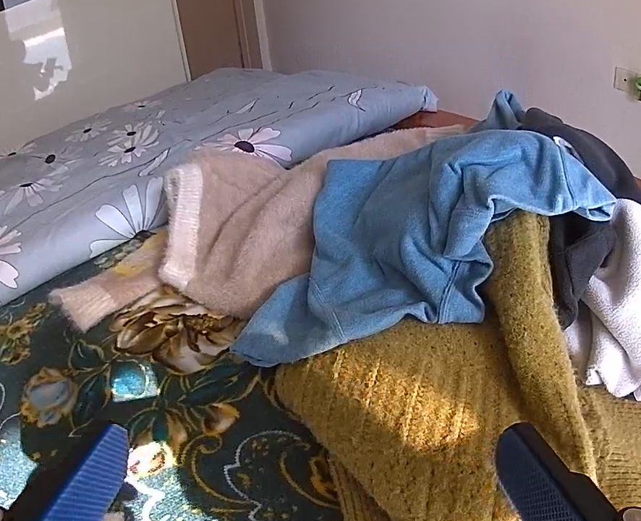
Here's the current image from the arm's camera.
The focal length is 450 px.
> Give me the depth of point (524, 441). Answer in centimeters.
It's about 9.5 centimeters away.
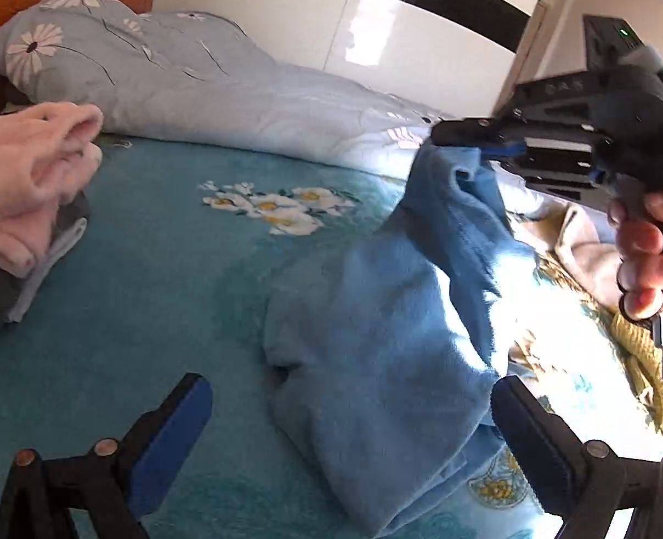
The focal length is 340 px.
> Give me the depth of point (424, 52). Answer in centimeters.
It's about 153.0 centimeters away.
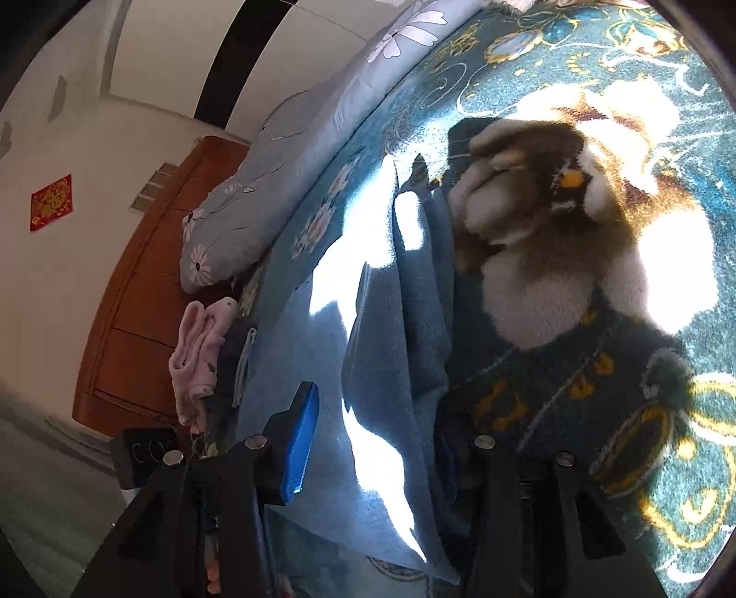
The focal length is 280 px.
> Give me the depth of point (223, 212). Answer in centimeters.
It's about 87.9 centimeters away.
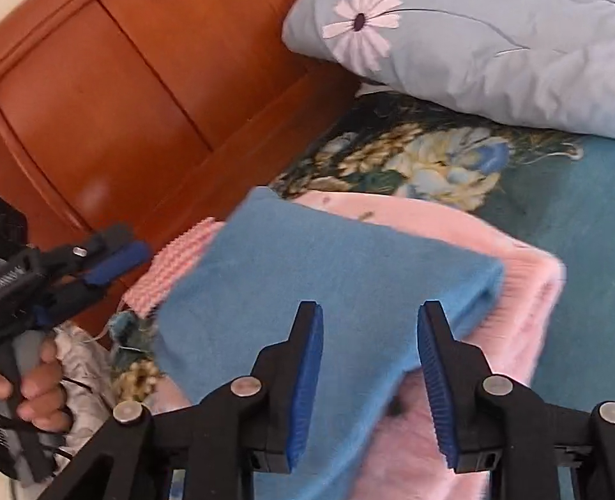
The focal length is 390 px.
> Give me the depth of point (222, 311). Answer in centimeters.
It's about 25.2 centimeters away.
